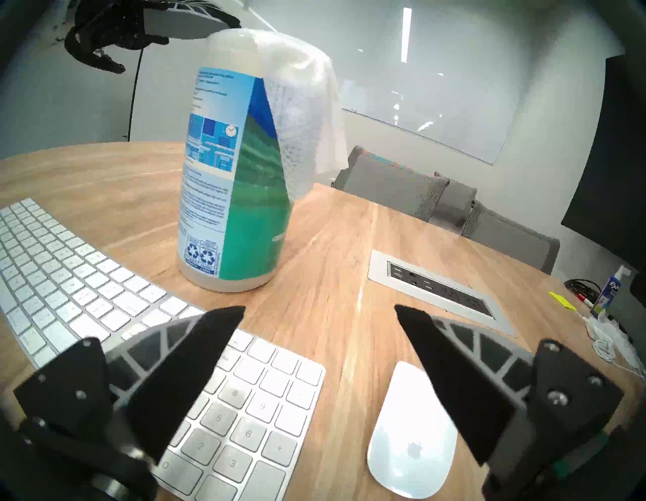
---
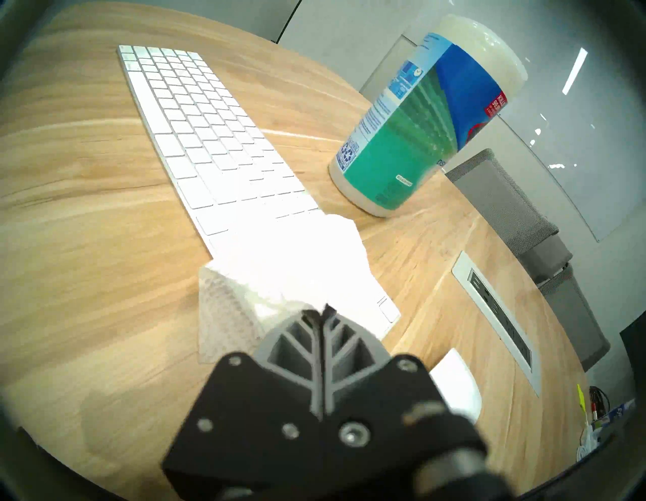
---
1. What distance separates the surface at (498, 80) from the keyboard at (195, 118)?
0.27 metres
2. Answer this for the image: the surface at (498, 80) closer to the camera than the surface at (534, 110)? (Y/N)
Y
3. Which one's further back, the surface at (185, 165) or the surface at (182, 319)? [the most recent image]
the surface at (185, 165)
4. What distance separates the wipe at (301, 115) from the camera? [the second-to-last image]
0.16 metres
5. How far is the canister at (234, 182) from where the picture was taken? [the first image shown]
0.18 metres
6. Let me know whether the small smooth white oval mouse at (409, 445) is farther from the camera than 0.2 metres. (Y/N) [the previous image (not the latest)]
N
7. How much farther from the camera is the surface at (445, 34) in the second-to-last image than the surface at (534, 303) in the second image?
1.33 metres
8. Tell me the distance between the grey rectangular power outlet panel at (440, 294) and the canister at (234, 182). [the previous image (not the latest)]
0.34 metres
